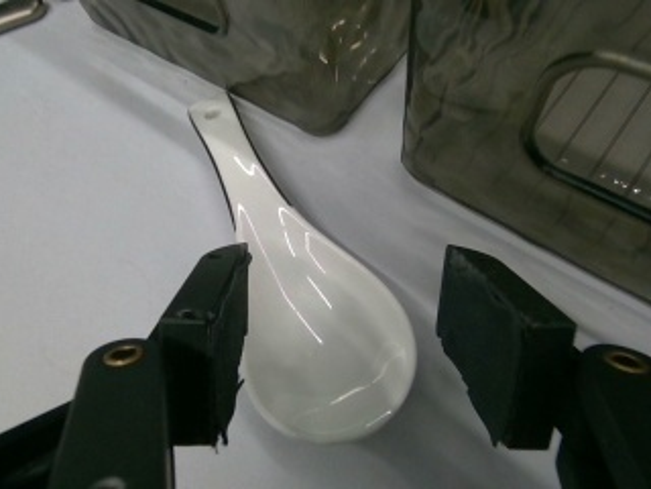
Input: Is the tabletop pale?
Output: Yes, it is pale.
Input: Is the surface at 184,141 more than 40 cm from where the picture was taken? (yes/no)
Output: no
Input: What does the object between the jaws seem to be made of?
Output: It seems to be made of glazed ceramic.
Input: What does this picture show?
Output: A white spoon lies on a pale surface between two black gripper jaws, with smoky see-through containers behind it.
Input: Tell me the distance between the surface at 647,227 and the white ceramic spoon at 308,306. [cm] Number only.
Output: 7.9
